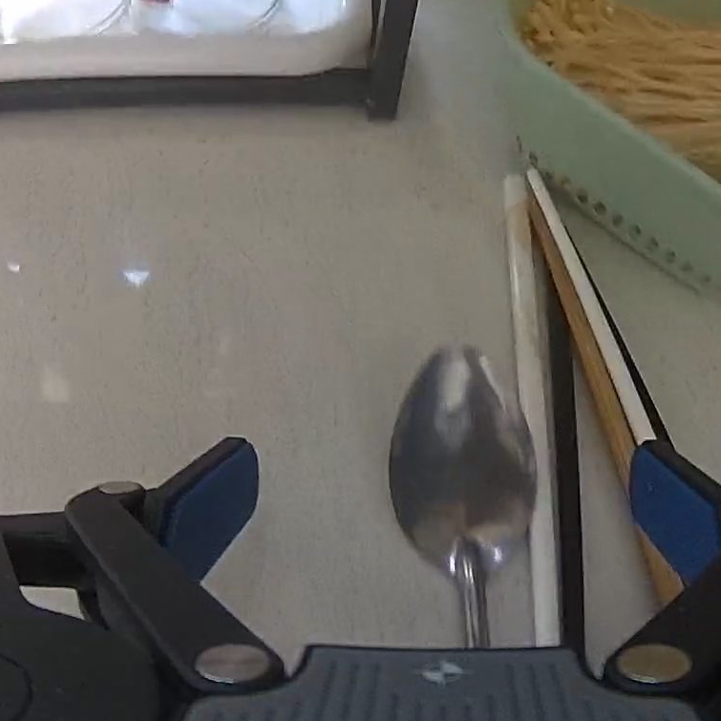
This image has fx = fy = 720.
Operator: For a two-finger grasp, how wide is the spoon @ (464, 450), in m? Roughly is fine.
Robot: Approx. 0.04 m
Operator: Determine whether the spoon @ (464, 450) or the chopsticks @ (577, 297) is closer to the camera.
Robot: The spoon
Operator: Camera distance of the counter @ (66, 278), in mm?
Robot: Approx. 199 mm
